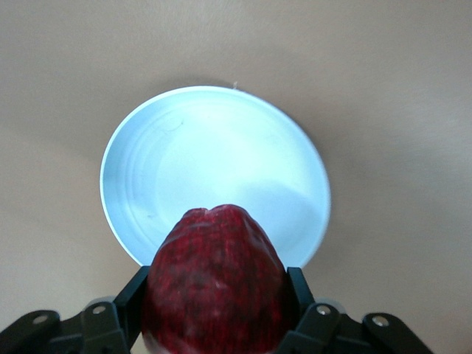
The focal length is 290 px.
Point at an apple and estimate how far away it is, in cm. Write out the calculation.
Pixel: (214, 251)
Edges: (147, 279), (286, 279)
Size in pixels = 286 - 147 = 139 px
True size: about 6.4 cm
Depth = focal length * true size / size in pixels = 290 * 6.4 / 139 = 13.4 cm
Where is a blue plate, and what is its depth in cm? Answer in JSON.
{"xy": [214, 163], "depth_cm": 25.8}
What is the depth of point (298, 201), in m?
0.257
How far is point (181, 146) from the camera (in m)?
0.254
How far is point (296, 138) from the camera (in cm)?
22.6
